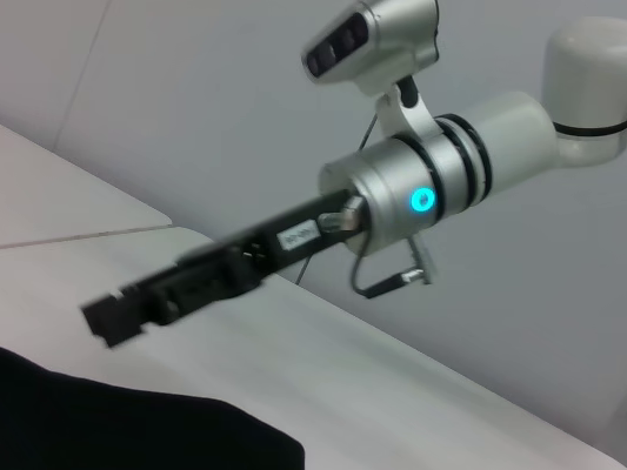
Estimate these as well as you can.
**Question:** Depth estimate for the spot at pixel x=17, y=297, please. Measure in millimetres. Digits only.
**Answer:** 514

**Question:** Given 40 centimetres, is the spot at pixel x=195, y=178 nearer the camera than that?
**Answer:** no

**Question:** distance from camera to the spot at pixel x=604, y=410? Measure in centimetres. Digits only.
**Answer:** 83.4

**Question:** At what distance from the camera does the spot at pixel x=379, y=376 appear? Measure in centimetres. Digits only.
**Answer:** 70.2

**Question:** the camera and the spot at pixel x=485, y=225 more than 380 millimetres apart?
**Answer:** yes

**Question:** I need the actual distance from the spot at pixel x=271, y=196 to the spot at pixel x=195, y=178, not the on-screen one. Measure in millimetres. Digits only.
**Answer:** 106

